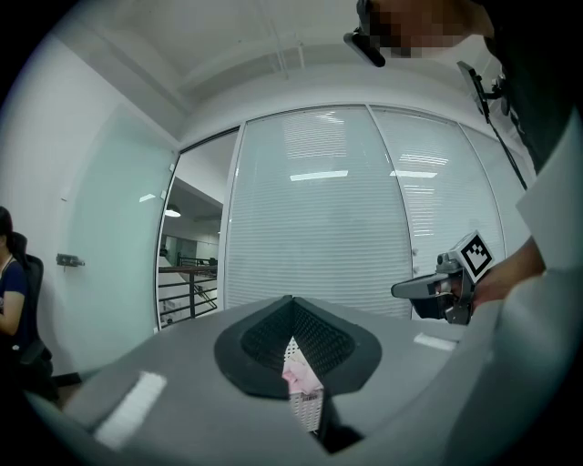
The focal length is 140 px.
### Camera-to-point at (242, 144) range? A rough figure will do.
The depth is 103 cm.

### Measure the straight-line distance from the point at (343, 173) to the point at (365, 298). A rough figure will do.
About 73 cm apart.

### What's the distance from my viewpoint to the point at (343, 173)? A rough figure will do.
Somewhere near 79 cm.

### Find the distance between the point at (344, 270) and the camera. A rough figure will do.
Approximately 68 cm.

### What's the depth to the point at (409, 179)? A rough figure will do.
69 cm.

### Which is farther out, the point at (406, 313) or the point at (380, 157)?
Probably the point at (380, 157).

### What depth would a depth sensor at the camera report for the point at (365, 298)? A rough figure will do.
That's 63 cm.

